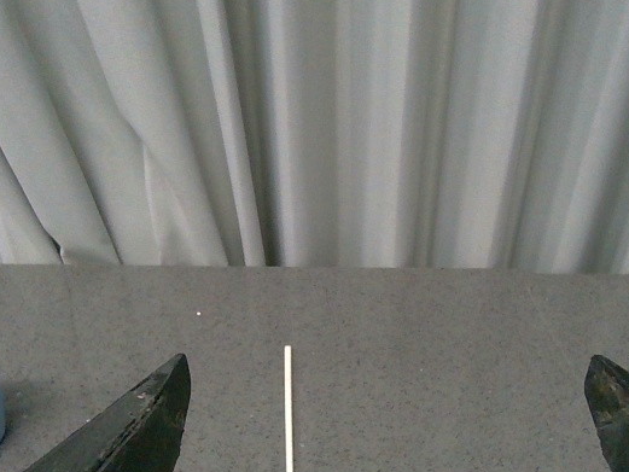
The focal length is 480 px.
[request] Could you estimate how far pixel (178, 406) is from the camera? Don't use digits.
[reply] Nine centimetres
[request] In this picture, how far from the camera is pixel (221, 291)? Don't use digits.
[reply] Sixty-four centimetres
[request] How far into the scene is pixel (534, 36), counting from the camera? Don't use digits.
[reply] Fifty-two centimetres
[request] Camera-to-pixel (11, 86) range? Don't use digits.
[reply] Fifty-six centimetres
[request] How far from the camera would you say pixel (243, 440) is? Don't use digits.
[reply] Forty-two centimetres
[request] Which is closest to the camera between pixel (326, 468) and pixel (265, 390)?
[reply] Pixel (326, 468)
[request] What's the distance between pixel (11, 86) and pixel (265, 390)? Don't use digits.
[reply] Forty-four centimetres
